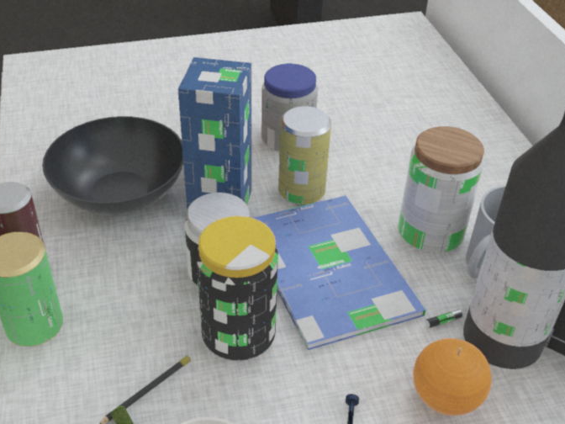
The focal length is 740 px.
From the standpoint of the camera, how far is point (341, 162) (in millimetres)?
1081

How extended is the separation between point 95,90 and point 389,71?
50.1 cm

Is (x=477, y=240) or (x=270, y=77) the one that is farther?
(x=270, y=77)

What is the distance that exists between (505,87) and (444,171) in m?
0.422

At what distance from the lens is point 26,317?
0.779m

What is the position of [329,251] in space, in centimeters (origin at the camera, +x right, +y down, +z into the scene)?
(5.8, 5.0, 92.6)

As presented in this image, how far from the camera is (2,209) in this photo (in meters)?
0.788

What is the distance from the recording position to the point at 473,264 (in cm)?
85.7

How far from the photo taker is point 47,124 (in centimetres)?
113.3

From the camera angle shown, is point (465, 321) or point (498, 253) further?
point (465, 321)

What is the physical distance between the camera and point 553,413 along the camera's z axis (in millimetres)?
776

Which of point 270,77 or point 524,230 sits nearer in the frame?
point 524,230

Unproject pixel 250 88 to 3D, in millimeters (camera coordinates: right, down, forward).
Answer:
(-40, -152, 904)

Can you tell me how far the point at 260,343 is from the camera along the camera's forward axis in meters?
0.798

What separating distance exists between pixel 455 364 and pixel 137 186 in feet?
1.668

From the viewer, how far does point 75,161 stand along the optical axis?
1026mm

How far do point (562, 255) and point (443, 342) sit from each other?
5.73 inches
